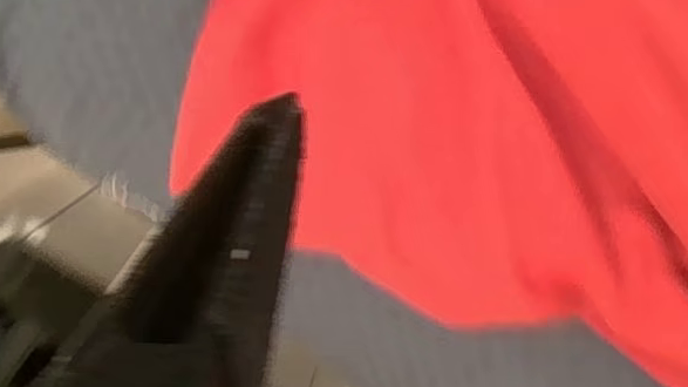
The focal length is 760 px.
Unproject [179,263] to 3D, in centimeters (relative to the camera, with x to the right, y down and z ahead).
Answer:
(-1.8, 0.8, 8.8)

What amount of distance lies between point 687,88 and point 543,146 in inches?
1.66

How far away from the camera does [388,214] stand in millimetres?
200

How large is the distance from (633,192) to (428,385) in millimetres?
98

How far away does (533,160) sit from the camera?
0.190 metres

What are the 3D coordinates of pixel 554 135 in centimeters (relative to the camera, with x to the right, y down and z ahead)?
(5.4, -1.5, 18.9)

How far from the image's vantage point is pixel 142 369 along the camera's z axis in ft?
0.253

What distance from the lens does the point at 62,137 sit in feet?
0.813

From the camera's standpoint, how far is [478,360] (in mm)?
243

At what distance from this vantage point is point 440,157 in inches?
7.58

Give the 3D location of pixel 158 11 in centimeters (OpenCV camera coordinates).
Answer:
(-5.2, -5.2, 22.1)

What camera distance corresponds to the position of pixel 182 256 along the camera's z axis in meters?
0.089

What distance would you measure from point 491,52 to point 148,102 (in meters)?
0.105

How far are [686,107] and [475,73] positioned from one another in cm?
5.8

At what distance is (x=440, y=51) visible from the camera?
0.185m

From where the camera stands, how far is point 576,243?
19.8 cm

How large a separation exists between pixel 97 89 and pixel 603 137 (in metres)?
0.147

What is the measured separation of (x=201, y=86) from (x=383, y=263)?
6.7 cm
